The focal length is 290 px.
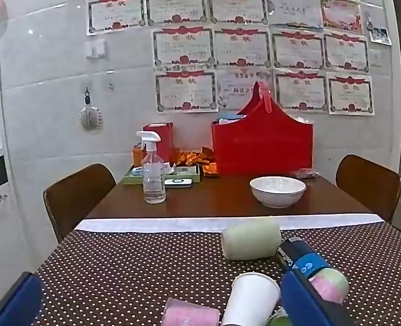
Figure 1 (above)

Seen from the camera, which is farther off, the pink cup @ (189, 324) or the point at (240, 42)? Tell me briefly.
the point at (240, 42)
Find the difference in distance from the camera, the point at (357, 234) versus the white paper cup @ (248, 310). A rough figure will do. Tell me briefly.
It's 0.3 metres farther away.
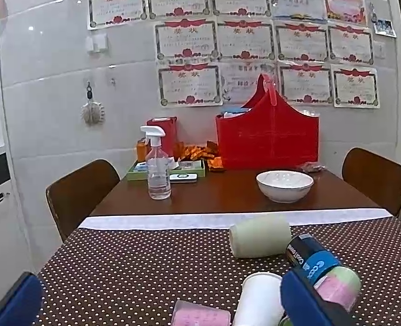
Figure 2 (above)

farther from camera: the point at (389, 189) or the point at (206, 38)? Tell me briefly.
The point at (206, 38) lies farther out.
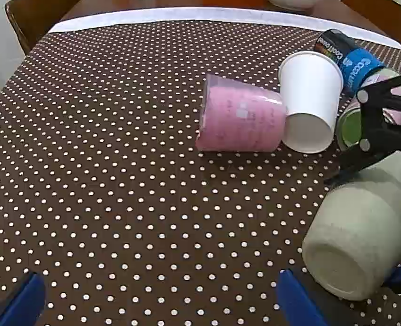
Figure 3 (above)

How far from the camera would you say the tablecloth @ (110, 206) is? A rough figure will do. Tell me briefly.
The camera is 0.2 metres from the tablecloth @ (110, 206).
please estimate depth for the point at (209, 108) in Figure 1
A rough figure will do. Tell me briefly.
Maybe 1.3 metres.
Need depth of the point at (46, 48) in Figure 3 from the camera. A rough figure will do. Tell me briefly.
Looks like 0.4 metres.
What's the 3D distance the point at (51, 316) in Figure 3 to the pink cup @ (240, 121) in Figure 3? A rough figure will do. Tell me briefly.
Close to 0.2 metres.
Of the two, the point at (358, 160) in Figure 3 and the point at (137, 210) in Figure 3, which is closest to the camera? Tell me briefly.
The point at (358, 160) in Figure 3 is nearer.
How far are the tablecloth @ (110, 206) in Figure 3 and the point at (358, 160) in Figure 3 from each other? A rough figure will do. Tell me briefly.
0.2 metres or so.
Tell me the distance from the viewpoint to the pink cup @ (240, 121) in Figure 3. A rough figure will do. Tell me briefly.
Around 0.2 metres.
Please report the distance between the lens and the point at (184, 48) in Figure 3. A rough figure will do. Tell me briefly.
The camera is 0.4 metres from the point at (184, 48) in Figure 3.
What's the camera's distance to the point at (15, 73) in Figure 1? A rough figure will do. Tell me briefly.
It's about 1.2 metres away.
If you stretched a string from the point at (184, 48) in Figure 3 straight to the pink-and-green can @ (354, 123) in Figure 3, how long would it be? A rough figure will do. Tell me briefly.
Roughly 0.3 metres in a straight line.
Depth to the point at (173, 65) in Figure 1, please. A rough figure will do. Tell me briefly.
Its depth is about 1.3 metres.
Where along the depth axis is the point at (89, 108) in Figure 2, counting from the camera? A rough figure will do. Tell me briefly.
Somewhere near 1.3 metres.
